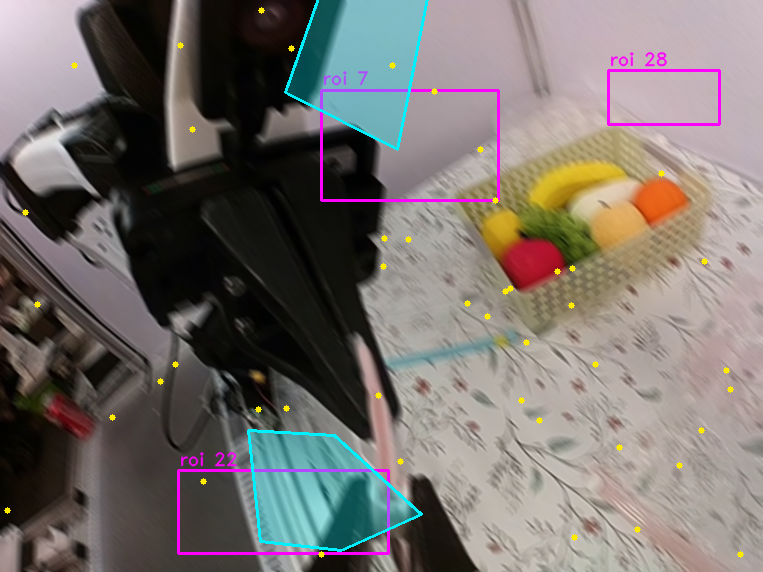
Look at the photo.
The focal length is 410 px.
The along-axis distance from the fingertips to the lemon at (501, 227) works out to 0.413 m.
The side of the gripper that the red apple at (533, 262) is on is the right.
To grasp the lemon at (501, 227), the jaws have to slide right.
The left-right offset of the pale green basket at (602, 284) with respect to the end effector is 0.249 m to the right.
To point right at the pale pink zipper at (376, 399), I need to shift 0.003 m to the left and 0.018 m up.
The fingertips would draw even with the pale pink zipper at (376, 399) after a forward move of 0.016 m.
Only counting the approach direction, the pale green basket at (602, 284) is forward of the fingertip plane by 0.313 m.
